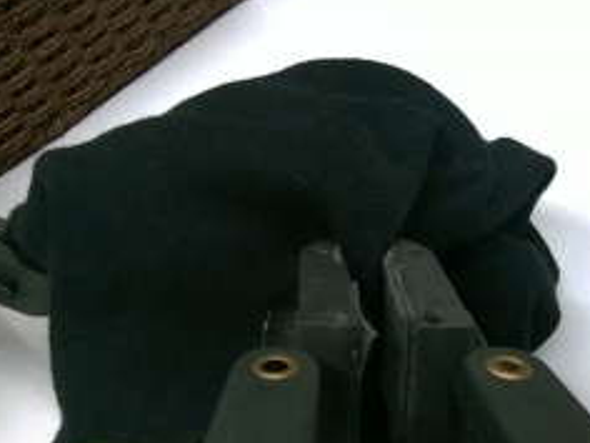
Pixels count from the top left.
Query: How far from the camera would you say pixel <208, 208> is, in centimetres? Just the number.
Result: 13.4
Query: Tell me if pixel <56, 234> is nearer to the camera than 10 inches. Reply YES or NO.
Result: YES.
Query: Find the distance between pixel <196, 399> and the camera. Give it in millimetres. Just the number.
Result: 129
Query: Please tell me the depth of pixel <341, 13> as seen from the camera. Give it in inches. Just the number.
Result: 14.3
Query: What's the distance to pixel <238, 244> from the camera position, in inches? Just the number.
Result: 5.1
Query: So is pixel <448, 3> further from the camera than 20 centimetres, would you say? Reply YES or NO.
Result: YES.
